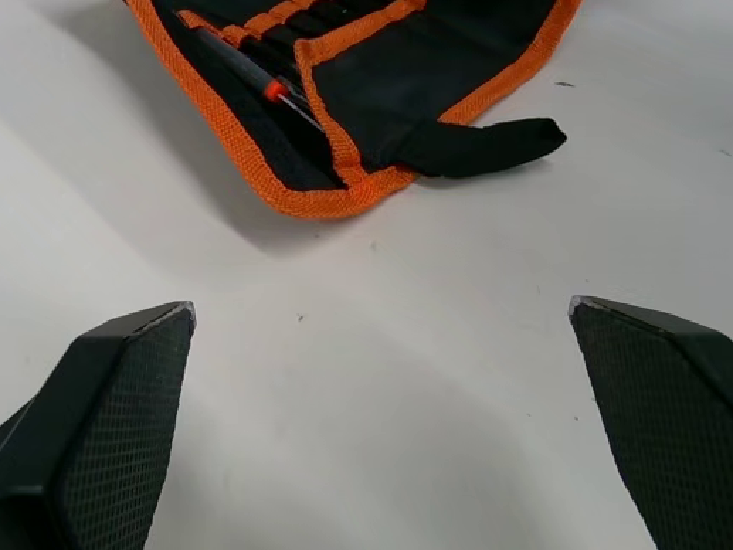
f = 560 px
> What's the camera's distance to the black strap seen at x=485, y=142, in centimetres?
18.6
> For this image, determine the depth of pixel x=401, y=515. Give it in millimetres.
125
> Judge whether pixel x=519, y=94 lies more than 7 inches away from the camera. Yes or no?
yes
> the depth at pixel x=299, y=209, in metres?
0.160
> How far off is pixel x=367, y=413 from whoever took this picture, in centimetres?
13.9
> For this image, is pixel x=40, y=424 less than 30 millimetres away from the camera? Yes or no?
no
